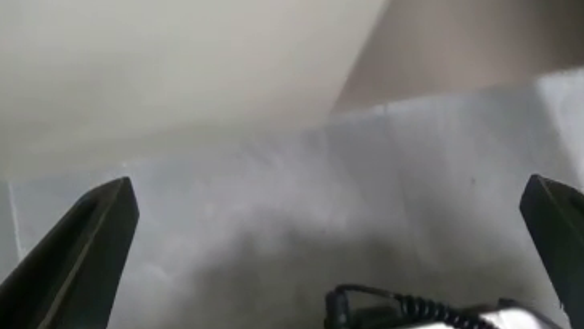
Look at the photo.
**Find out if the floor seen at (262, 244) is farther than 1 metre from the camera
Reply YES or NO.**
NO

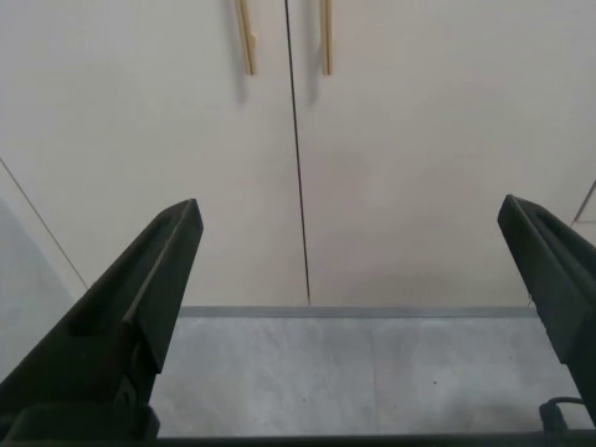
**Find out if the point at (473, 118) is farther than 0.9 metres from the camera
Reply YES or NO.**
NO

